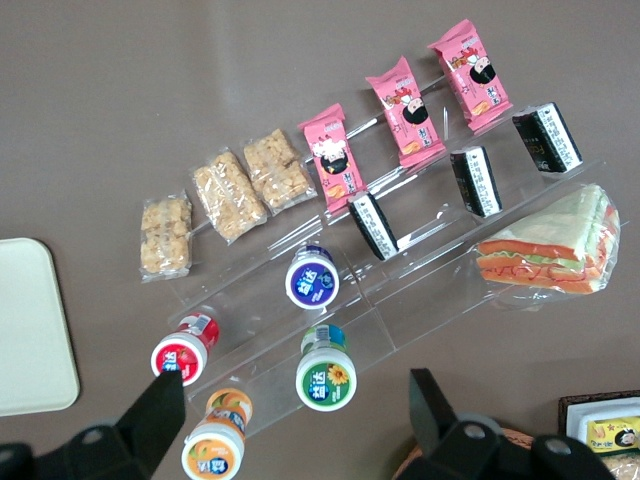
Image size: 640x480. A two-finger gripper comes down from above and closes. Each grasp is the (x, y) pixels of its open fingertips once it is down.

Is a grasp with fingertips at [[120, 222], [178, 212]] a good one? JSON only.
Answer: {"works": false, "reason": "finger_hits_object"}

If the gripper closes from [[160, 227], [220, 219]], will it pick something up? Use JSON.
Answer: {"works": false, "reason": "finger_hits_object"}

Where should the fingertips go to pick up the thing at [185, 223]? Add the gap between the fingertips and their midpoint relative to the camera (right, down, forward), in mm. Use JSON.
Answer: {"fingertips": [[137, 239], [199, 234]], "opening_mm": 86, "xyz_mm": [-214, -5, 528]}

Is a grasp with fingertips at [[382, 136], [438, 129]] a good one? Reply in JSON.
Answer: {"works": false, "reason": "blocked"}

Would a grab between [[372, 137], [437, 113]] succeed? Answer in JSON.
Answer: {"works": true}

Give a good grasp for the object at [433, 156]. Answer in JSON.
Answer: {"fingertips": [[376, 131], [429, 107]]}

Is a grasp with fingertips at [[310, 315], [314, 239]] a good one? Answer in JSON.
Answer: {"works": false, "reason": "blocked"}

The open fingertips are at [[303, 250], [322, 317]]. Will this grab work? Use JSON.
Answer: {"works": false, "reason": "blocked"}

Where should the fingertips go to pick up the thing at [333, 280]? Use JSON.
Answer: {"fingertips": [[279, 273], [345, 278]]}

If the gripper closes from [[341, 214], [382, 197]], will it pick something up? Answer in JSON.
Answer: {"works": true}

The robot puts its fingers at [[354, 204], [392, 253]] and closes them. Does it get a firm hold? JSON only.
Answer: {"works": false, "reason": "finger_hits_object"}

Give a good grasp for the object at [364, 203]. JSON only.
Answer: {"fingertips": [[351, 235], [391, 212]]}

